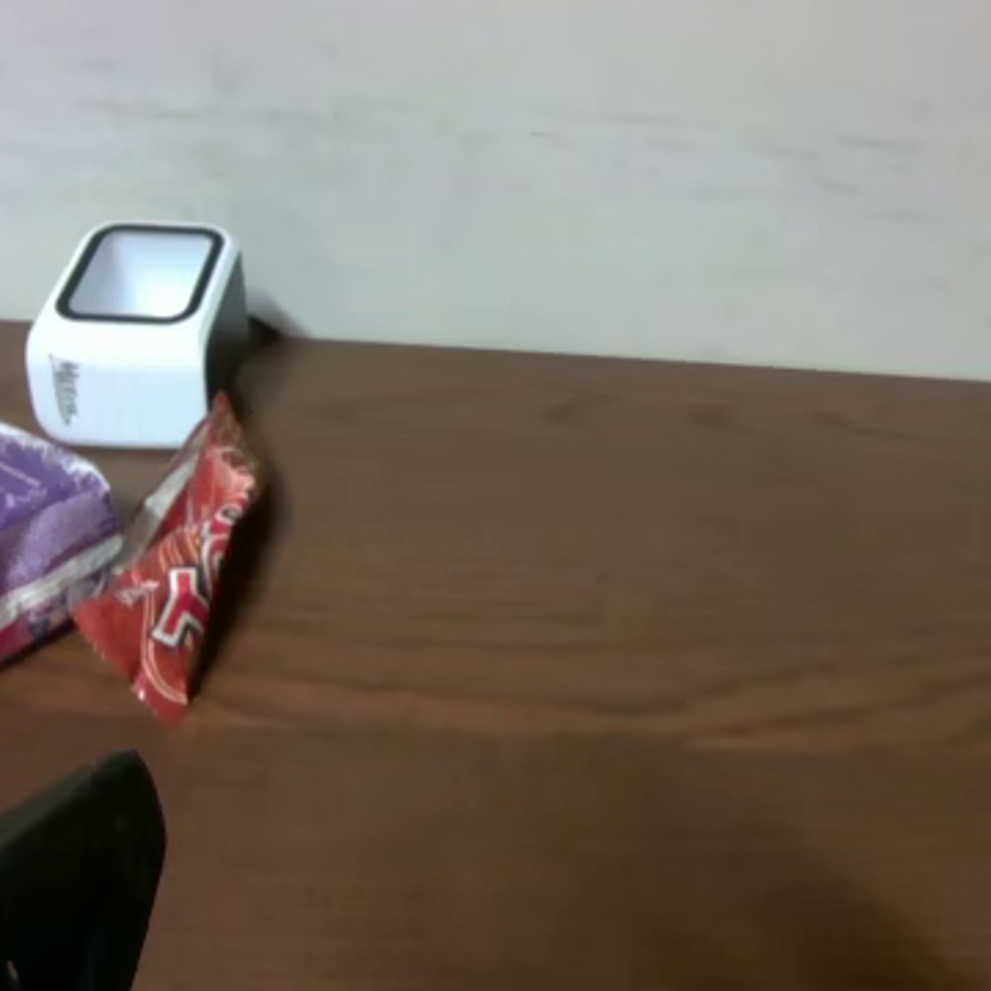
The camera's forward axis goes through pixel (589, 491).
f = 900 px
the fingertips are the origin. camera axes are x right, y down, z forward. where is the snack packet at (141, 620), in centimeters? (-15.9, 1.1, 22.2)
